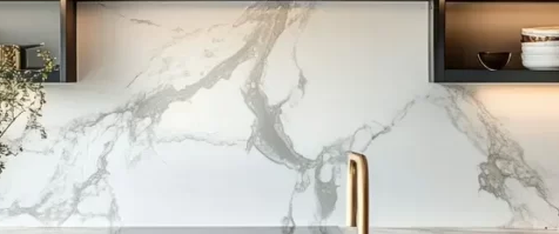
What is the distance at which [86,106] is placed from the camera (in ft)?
15.1

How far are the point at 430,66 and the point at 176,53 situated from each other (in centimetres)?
98

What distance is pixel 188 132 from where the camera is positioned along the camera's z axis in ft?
15.2

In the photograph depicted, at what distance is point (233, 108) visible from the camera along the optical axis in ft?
15.2

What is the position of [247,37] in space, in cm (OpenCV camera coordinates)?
(-13, -31, 461)

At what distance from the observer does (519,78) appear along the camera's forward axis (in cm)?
435

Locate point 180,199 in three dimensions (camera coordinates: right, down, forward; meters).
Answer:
(-0.39, 0.32, 4.62)

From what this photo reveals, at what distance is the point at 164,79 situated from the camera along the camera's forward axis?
4606 millimetres

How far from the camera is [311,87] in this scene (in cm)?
462

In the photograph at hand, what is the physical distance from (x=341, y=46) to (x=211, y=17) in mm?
513

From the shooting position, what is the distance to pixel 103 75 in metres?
4.60

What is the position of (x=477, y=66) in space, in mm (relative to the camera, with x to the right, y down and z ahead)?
(762, -194, 4606)

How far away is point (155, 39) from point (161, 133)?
1.20 ft

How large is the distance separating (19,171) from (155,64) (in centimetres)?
68

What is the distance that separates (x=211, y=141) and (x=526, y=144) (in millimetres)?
1225

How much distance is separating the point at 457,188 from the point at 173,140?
112 cm

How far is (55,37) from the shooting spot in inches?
180

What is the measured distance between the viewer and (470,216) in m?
4.65
